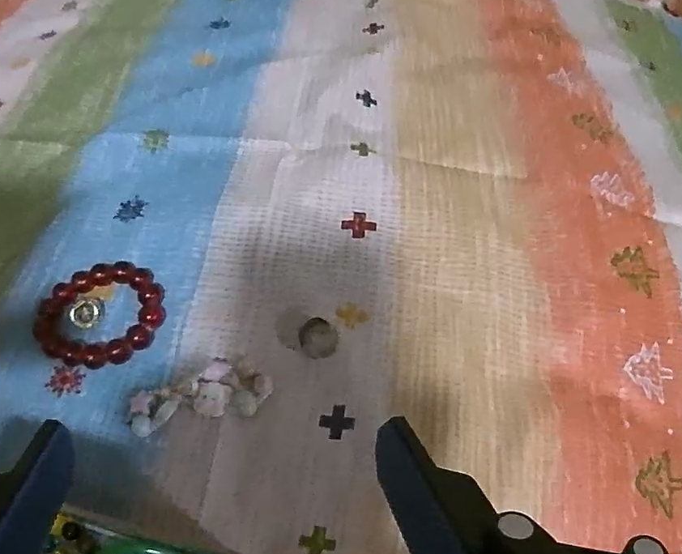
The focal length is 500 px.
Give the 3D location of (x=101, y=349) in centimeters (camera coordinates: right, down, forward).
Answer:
(-12.5, 3.8, 23.9)

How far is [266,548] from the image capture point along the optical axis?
7.68 inches

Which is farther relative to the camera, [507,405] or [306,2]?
[306,2]

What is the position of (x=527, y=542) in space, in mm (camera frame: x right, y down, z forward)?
(35, 44, 74)

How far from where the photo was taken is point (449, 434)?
0.227m

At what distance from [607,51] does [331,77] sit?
0.333 metres

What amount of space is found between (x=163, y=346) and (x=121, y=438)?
5.3 cm

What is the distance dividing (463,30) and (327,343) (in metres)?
0.351

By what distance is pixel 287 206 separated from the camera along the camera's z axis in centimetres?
29.4

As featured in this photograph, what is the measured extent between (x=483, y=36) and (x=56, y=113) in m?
0.391

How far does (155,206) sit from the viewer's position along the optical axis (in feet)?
0.962

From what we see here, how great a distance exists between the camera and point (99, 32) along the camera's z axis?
411 mm

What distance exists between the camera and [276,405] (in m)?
0.230

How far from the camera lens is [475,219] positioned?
11.76 inches

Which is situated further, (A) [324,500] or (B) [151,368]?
(B) [151,368]

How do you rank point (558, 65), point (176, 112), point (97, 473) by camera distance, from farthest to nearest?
point (558, 65) > point (176, 112) > point (97, 473)

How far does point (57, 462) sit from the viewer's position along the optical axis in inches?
3.49
